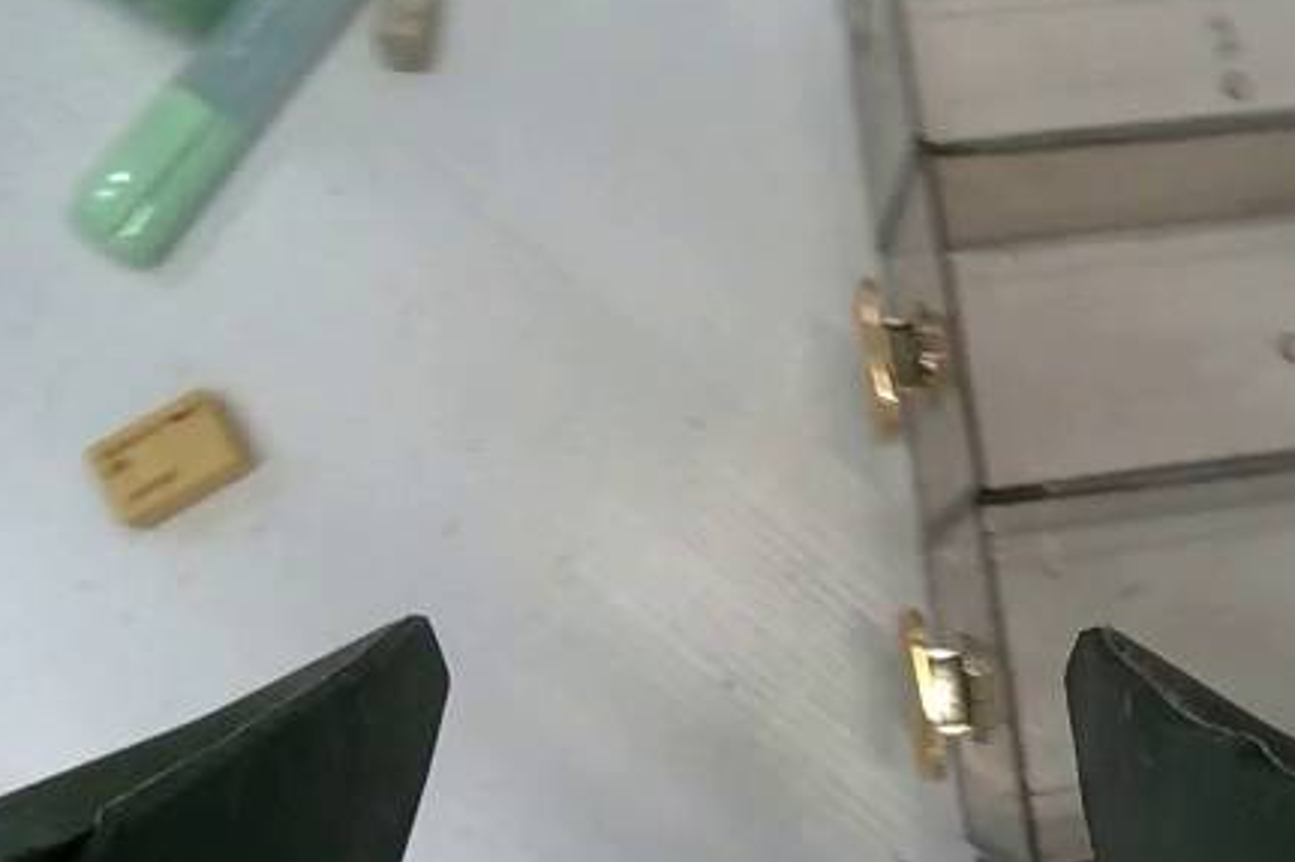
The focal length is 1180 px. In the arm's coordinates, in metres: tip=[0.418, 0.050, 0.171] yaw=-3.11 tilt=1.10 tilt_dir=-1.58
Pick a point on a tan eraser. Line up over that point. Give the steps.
Tan eraser: pixel (169, 455)
Going straight down, the gripper lands at: (729, 714)
Offset right in the image ≈ -0.139 m
Offset up in the image ≈ 0.061 m
Image right, in the arm's axes = (cos(yaw), sin(yaw)) = (cos(-3.11), sin(-3.11)) = (-1.000, -0.032)
Image up, in the arm's axes = (-sin(yaw), cos(yaw)) = (0.032, -1.000)
Move = offset right * image right + offset up * image up = -0.139 * (-1.000, -0.032) + 0.061 * (0.032, -1.000) = (0.141, -0.057) m
Target = tip + move = (0.418, 0.050) + (0.141, -0.057) = (0.559, -0.007) m
Length of the move = sqrt(0.141^2 + (-0.057)^2) = 0.152 m
Lined up already (within 0.02 m)? 0.152 >= 0.02, so no
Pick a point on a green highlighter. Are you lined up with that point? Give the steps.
Green highlighter: pixel (232, 88)
Going straight down, the gripper lands at: (729, 714)
Offset right in the image ≈ -0.132 m
Offset up in the image ≈ 0.158 m
Image right, in the arm's axes = (cos(yaw), sin(yaw)) = (cos(-3.11), sin(-3.11)) = (-1.000, -0.032)
Image up, in the arm's axes = (-sin(yaw), cos(yaw)) = (0.032, -1.000)
Move = offset right * image right + offset up * image up = -0.132 * (-1.000, -0.032) + 0.158 * (0.032, -1.000) = (0.137, -0.154) m
Target = tip + move = (0.418, 0.050) + (0.137, -0.154) = (0.555, -0.104) m
Length of the move = sqrt(0.137^2 + (-0.154)^2) = 0.206 m
Lined up (within 0.02 m)? 0.206 >= 0.02, so no
